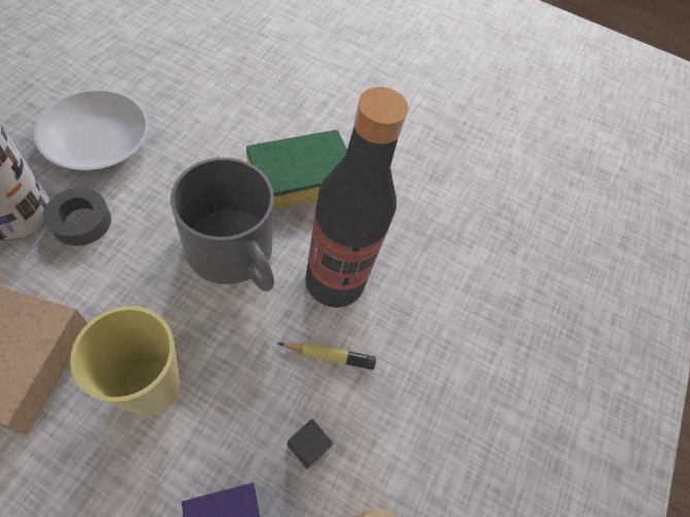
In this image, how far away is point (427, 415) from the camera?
0.439 m

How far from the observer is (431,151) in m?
0.594

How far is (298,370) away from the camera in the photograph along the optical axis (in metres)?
0.442

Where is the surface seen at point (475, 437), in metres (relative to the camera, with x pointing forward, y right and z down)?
(0.436, 0.114, 0.156)

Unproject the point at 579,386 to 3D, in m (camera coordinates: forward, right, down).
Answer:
(0.474, 0.219, 0.120)

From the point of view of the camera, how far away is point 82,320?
41.7cm

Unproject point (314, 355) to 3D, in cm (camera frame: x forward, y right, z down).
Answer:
(44.1, -2.7, 8.7)

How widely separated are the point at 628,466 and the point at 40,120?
0.661 metres

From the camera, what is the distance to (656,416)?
0.470 m

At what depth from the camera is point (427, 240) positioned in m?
0.530

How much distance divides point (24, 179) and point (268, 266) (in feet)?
0.769

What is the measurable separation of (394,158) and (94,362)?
1.257 ft

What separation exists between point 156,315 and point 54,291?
0.163m

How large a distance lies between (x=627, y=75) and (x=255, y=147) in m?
0.548

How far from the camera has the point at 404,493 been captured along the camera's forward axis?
40.5 centimetres

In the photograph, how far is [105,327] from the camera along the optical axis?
353 mm

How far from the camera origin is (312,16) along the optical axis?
27.07 inches
